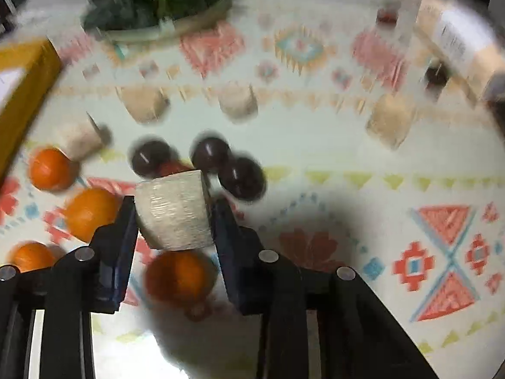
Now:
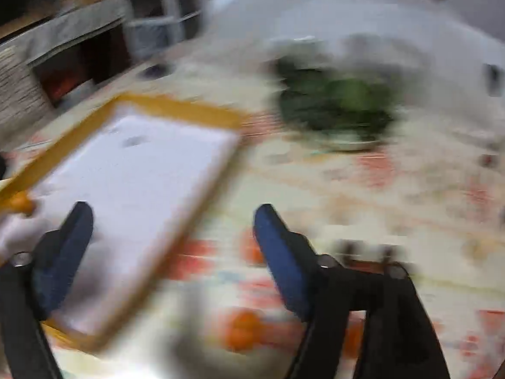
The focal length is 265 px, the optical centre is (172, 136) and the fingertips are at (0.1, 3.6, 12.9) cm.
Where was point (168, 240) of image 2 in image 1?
out of view
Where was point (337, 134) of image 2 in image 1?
[148, 27]
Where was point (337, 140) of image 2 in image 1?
[151, 32]
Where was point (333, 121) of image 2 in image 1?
[136, 15]
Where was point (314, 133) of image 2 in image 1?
[120, 34]
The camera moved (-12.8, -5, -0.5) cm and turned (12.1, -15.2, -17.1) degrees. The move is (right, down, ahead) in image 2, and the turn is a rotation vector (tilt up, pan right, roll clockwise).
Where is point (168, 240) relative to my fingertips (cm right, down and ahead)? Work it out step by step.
In image 1: out of view, so can't triangulate
Estimated depth ≈ 19.3 cm
Right of the camera ≈ -0.3 cm
Down from the camera ≈ 8.0 cm
From the fingertips = (right, down, depth) - fingertips = (-0.3, 8.0, 19.3) - (0.1, 3.6, 12.9) = (-0.4, 4.4, 6.4) cm
Between the fingers? no
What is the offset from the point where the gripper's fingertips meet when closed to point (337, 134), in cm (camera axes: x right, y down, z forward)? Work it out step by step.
In image 1: (148, 27)
Lens distortion: too large to triangulate
Estimated depth ≈ 28.4 cm
Right of the camera ≈ 20.4 cm
Down from the camera ≈ -0.2 cm
From the fingertips = (right, down, depth) - fingertips = (20.4, -0.2, 28.4) - (0.1, 3.6, 12.9) = (20.3, -3.8, 15.5) cm
Between the fingers? no
